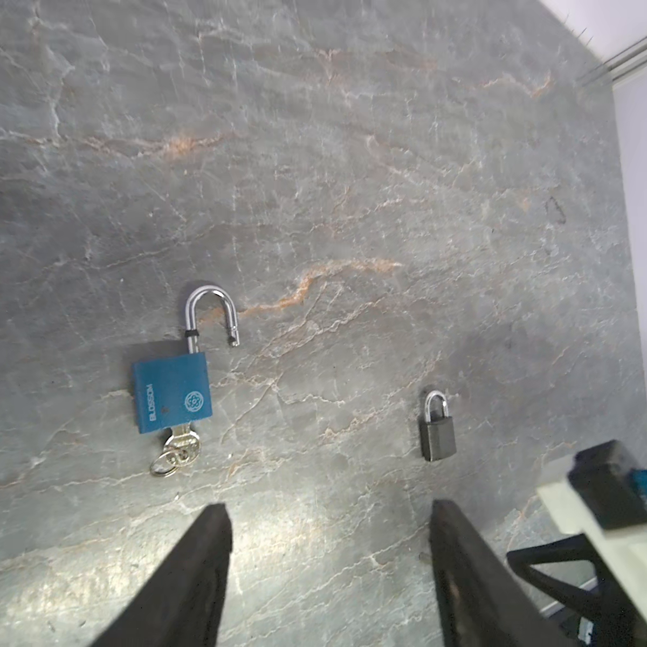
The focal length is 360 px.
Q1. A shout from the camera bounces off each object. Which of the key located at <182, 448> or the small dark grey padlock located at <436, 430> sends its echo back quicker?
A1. the key

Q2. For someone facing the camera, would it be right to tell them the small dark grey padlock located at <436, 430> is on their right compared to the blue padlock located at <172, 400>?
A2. no

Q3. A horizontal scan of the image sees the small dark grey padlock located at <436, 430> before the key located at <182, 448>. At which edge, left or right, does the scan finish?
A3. left

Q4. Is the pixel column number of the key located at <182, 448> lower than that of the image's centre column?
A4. yes

